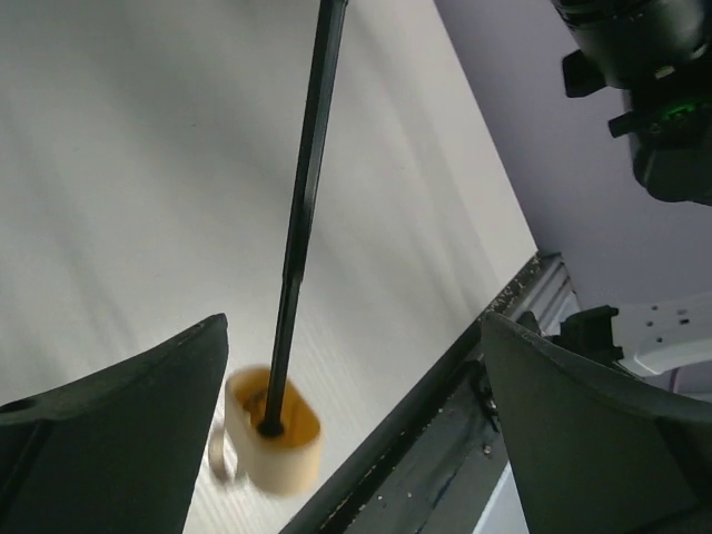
[request] distance from camera to point (434, 98)?
[reply] ~24.2 inches
[request] Estimate the distance from the camera to the handle at (274, 428).
[reply] ~6.4 inches
[request] Is point (15, 392) set back farther from the camera than point (228, 146)? True or false?
[reply] False
